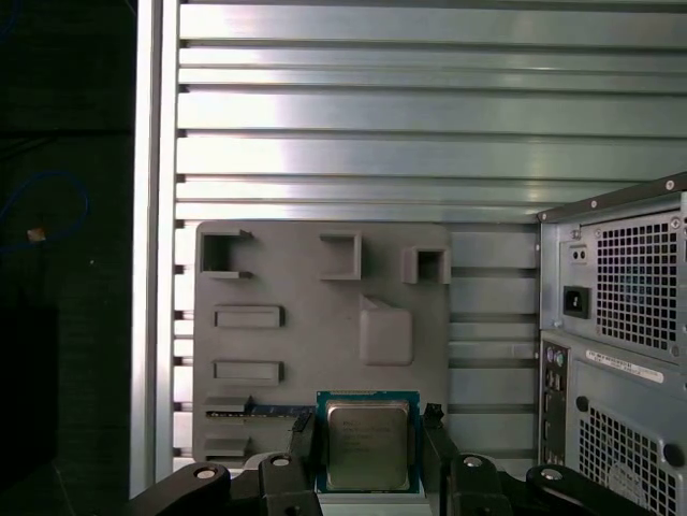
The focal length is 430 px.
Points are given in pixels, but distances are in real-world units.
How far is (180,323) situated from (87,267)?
1041mm

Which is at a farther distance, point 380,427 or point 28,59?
point 28,59

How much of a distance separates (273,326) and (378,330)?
15.1cm

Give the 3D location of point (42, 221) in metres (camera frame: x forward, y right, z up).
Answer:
(1.226, -0.873, 0.122)

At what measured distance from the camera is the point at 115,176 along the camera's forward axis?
1229 mm

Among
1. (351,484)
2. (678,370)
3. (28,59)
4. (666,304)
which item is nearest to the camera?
(351,484)

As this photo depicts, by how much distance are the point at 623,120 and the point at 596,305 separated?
7.18 inches

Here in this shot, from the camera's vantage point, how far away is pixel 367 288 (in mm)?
366

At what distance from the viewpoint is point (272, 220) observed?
1.225ft

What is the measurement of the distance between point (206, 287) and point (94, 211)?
3.496 ft

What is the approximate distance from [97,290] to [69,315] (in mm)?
108

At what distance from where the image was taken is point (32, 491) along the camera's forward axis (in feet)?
3.999

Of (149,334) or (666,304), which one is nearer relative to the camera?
(666,304)

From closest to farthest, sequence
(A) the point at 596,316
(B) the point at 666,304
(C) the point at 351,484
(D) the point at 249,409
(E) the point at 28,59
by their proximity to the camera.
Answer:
1. (C) the point at 351,484
2. (B) the point at 666,304
3. (A) the point at 596,316
4. (D) the point at 249,409
5. (E) the point at 28,59

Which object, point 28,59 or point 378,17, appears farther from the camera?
point 28,59

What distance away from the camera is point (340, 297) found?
0.365 metres

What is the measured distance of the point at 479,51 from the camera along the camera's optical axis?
37.4 centimetres

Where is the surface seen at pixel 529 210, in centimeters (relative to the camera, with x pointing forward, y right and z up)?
(37.4, 16.6, 4.7)

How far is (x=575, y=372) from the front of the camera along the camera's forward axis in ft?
1.007

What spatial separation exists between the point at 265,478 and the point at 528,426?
0.341m

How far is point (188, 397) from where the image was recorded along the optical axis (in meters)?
0.370

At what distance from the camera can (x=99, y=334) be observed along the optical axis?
121.9 centimetres

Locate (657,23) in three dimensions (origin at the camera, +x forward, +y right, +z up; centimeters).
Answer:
(37.3, 27.9, 21.3)
